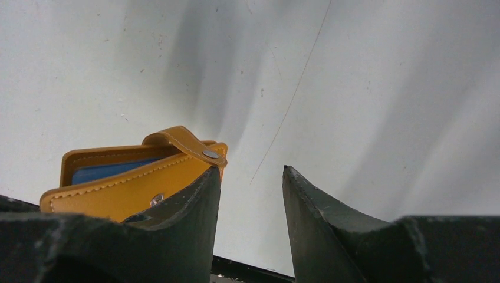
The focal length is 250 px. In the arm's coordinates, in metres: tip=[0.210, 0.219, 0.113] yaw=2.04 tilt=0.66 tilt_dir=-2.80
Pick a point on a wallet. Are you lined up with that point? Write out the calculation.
Wallet: pixel (118, 179)
Spot straight below the gripper: (241, 136)
Error right in the image: about -0.066 m
Error up in the image: about 0.007 m (as if seen from straight overhead; perspective puts the point's pixel below the landing spot)
Image right, in the arm's axes = (cos(yaw), sin(yaw)) = (cos(2.04), sin(2.04)) = (-0.452, 0.892)
Image up, in the arm's axes = (-sin(yaw), cos(yaw)) = (-0.892, -0.452)
Move = error right * image right + error up * image up = -0.066 * (-0.452, 0.892) + 0.007 * (-0.892, -0.452) = (0.024, -0.062) m
Goal = tip + move = (0.210, 0.219) + (0.024, -0.062) = (0.234, 0.157) m
Length of the move = sqrt(0.024^2 + (-0.062)^2) = 0.066 m
Lined up (within 0.02 m)? 0.066 >= 0.02, so no
